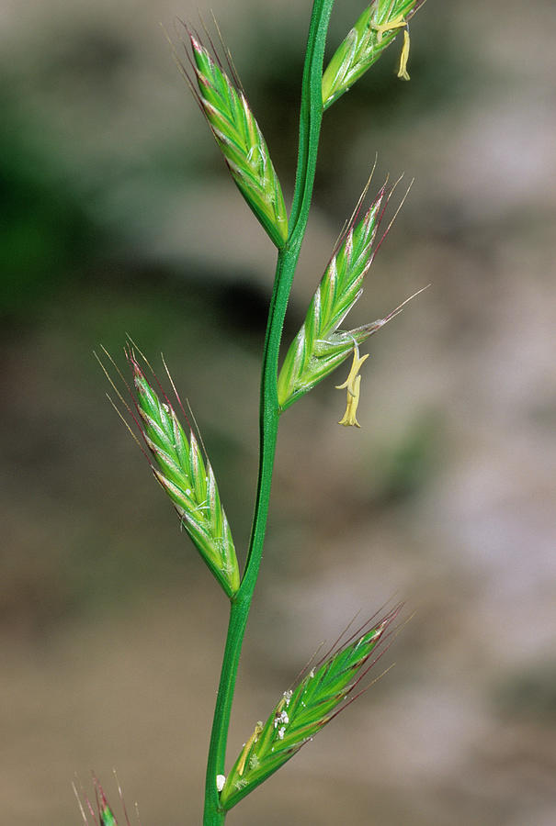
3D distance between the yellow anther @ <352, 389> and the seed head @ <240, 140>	0.6 inches
